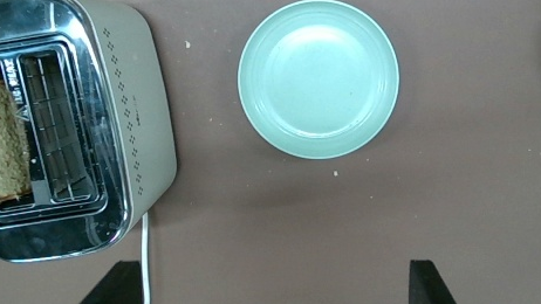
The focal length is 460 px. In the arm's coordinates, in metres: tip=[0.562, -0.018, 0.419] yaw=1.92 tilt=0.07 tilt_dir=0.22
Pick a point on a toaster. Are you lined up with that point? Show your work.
Toaster: pixel (138, 104)
Going straight down, the gripper lands at: (300, 96)
Gap right in the picture ≈ -0.167 m
Gap up in the picture ≈ 0.011 m
Picture right, in the arm's axes = (cos(yaw), sin(yaw)) = (cos(1.92), sin(1.92)) = (-0.342, 0.940)
Picture up, in the arm's axes = (-sin(yaw), cos(yaw)) = (-0.940, -0.342)
Move = gap right · picture right + gap up · picture up = -0.167 · (-0.342, 0.940) + 0.011 · (-0.940, -0.342) = (0.047, -0.161) m
New position = tip + move = (0.562, -0.018) + (0.047, -0.161) = (0.609, -0.179) m
Distance to move = √(0.047² + (-0.161)²) = 0.168 m
Lined up (within 0.02 m)? 0.168 ≥ 0.02, so no
